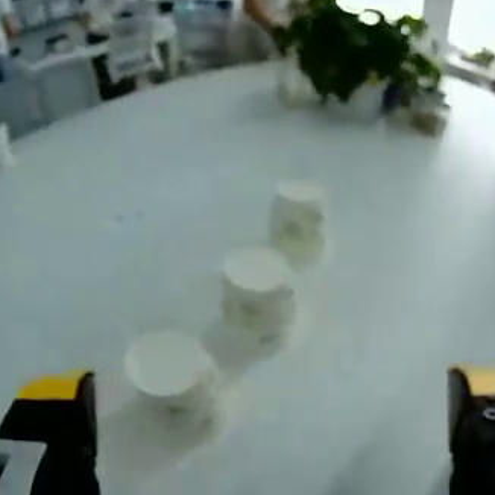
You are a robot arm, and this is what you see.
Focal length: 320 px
true width of the white paper cup at (255, 281) (centimeters):
5
viewer distance to the plant at (343, 49) (centimeters):
57
the white paper cup at (255, 281) ↔ the plant at (343, 49) distance (centimeters):
56
